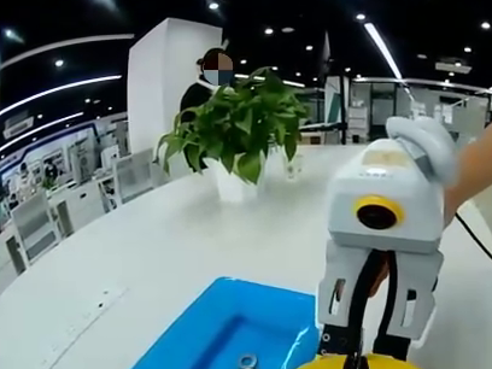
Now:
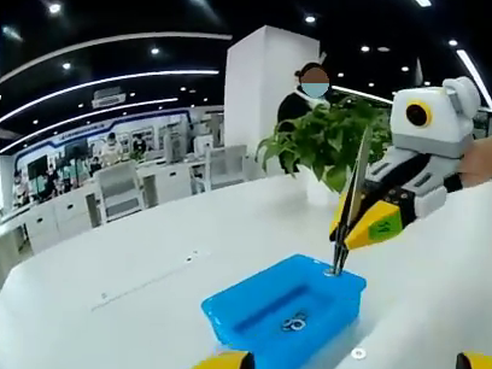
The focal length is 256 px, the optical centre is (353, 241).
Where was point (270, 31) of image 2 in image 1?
[172, 23]
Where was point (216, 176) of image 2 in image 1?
[126, 189]
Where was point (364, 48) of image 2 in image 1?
[268, 31]
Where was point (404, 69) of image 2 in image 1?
[308, 48]
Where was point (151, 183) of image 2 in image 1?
[64, 211]
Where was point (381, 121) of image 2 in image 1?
[295, 95]
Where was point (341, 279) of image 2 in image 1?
[284, 299]
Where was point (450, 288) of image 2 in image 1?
hidden
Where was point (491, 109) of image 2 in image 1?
[398, 79]
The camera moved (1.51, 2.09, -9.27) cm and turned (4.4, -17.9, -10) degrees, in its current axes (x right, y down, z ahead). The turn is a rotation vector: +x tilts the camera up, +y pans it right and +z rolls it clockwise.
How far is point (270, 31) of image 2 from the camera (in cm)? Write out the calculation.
Same point in image 1: (172, 23)
Lens distortion: too large to triangulate
Depth by eye ≈ 238.7 cm
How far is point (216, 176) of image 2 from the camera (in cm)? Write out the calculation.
Same point in image 1: (126, 189)
Lens distortion: too large to triangulate
Depth by eye ≈ 234.3 cm
